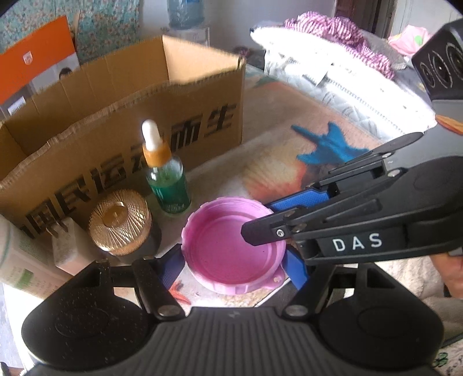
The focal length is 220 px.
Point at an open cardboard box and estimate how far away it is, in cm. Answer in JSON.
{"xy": [121, 135], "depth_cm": 15.4}
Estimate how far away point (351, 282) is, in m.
0.078
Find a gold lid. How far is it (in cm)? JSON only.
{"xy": [121, 222], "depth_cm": 15.6}
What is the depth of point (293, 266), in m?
0.120
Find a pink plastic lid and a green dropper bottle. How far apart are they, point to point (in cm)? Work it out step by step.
Pink plastic lid: pixel (231, 246), depth ≈ 14.9 cm
Green dropper bottle: pixel (166, 176), depth ≈ 16.8 cm
Difference in the image plane ≈ 7.3 cm
Depth difference = 16.8 - 14.9 = 1.9 cm
Straight-line distance = sqrt(difference in the image plane^2 + depth difference^2) = sqrt(7.3^2 + 1.9^2) = 7.5 cm
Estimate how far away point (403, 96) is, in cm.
30.0
